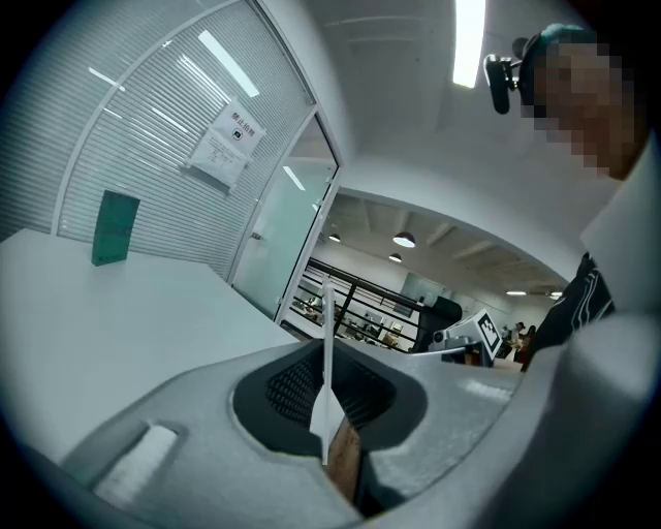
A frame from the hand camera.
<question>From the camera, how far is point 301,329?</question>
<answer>208 centimetres</answer>
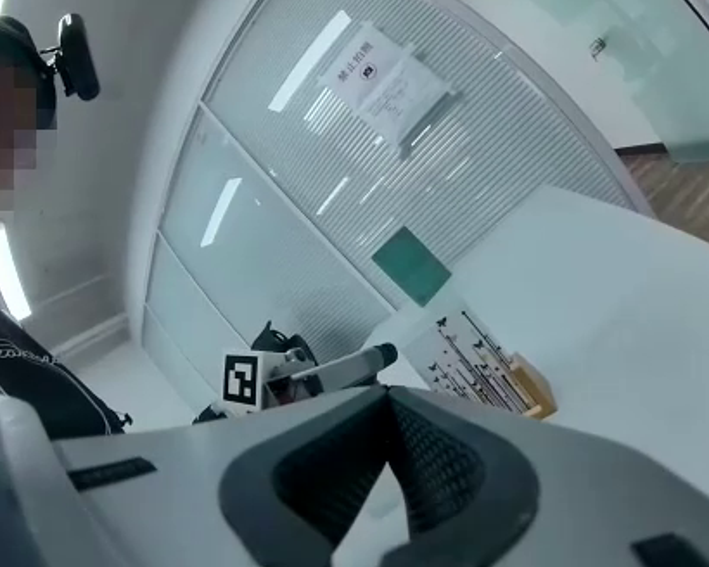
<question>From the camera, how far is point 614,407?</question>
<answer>14 centimetres</answer>
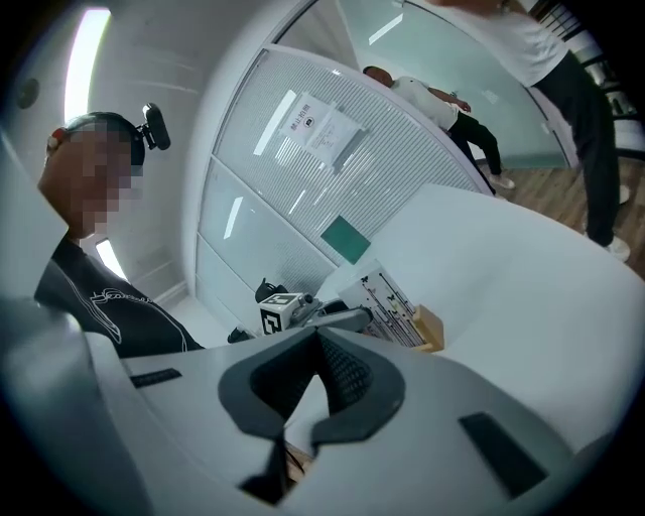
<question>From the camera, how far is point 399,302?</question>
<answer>18 centimetres</answer>
